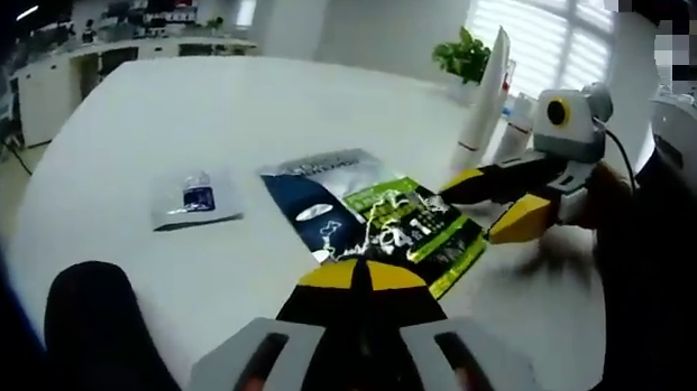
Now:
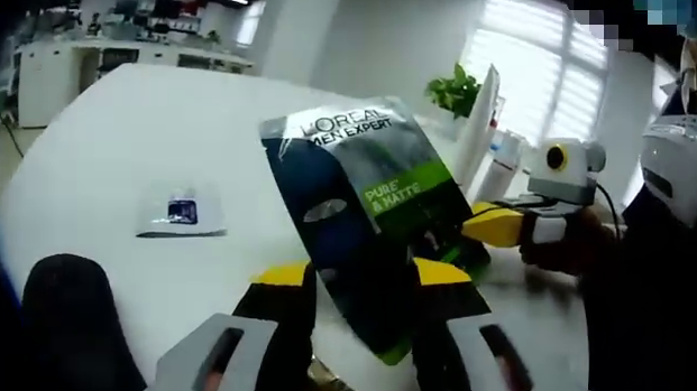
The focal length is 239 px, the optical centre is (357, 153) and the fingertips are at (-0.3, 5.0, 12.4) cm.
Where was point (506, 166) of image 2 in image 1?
[521, 129]
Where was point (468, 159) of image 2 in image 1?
[481, 124]
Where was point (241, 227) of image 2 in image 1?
[261, 208]
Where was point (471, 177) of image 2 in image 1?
[486, 142]
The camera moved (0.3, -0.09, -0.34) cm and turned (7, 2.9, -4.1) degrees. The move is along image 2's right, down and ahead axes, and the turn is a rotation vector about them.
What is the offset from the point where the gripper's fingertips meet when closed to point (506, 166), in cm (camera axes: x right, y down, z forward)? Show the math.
In image 1: (521, 129)
Lens distortion: too large to triangulate
Depth ≈ 24.6 cm
Right of the camera ≈ 17.9 cm
Down from the camera ≈ 1.5 cm
Offset = (right, down, depth) - fingertips = (17.9, 1.5, 24.6) - (-0.3, 5.0, 12.4) = (18.2, -3.5, 12.2) cm
Between the fingers? no
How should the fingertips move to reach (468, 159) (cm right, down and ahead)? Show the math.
In image 1: (481, 124)
Lens distortion: small
Corrected for the turn = (481, 124) rotated by (-7, -2.9, 4.1) degrees = (466, 162)
Parallax in y = 162 - 159 = 3 px, too small to triangulate
Depth ≈ 28.0 cm
Right of the camera ≈ 14.1 cm
Down from the camera ≈ 0.7 cm
Offset = (right, down, depth) - fingertips = (14.1, 0.7, 28.0) - (-0.3, 5.0, 12.4) = (14.4, -4.3, 15.6) cm
Between the fingers? no
